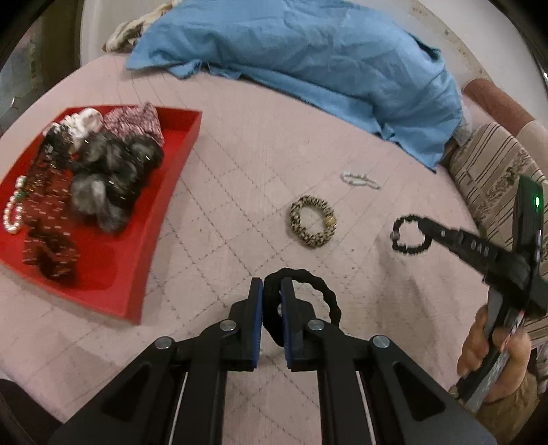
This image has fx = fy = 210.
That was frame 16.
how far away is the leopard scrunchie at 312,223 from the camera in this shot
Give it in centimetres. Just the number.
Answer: 22.2
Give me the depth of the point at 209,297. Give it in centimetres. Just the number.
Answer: 14.5
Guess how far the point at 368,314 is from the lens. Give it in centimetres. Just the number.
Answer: 17.9
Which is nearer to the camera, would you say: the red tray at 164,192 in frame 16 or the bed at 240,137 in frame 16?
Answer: red tray
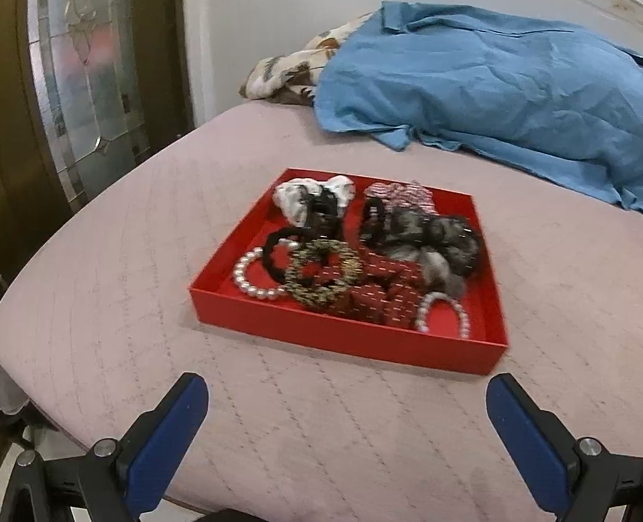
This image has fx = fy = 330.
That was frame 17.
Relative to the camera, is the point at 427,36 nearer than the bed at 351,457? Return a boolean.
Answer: false
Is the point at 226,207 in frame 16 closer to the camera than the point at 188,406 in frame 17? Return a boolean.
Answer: false
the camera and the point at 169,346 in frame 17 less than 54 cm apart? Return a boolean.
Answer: true
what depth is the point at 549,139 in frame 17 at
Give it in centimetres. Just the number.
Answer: 52.9
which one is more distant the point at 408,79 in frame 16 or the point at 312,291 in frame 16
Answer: point at 408,79 in frame 16
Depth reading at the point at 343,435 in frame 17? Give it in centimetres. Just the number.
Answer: 18.7
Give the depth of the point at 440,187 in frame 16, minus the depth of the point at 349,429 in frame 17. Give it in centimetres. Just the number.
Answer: 26.2
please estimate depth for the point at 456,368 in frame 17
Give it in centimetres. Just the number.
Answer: 21.5
